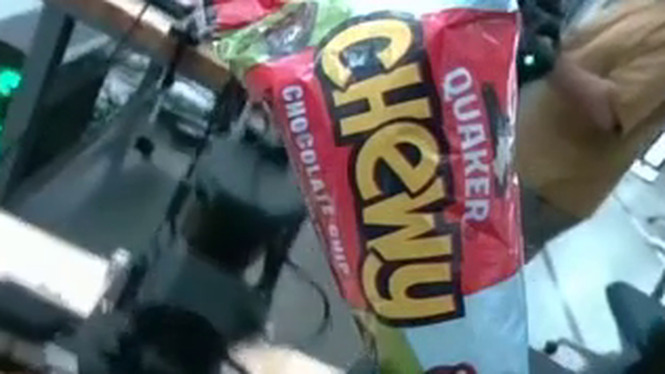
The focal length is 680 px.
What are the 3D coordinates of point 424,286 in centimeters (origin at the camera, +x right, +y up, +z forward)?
(1.0, -1.1, 7.4)

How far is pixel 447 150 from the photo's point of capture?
0.072m

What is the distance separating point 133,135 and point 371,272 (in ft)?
8.758

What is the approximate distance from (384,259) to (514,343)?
18 millimetres

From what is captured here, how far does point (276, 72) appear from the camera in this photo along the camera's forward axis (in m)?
0.077

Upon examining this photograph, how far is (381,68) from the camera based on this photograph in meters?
0.073

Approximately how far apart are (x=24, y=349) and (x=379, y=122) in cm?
37.3

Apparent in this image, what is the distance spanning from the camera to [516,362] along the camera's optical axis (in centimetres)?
7.6

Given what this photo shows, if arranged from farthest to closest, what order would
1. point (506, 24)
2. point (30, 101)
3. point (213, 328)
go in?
point (30, 101) → point (213, 328) → point (506, 24)

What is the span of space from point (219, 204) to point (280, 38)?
331 mm

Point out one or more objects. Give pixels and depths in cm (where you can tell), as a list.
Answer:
- person (630, 57)
- red Quaker Chewy granola bar (402, 194): 7.3 cm

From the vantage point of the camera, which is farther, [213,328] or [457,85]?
[213,328]

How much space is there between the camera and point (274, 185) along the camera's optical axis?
1.404 ft

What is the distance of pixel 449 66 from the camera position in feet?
0.234

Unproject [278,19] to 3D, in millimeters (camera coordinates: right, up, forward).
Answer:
(-6, 19, 80)

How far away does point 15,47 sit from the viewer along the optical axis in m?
1.971

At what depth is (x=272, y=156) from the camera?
45.2cm

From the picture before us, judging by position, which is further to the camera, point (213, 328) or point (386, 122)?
point (213, 328)
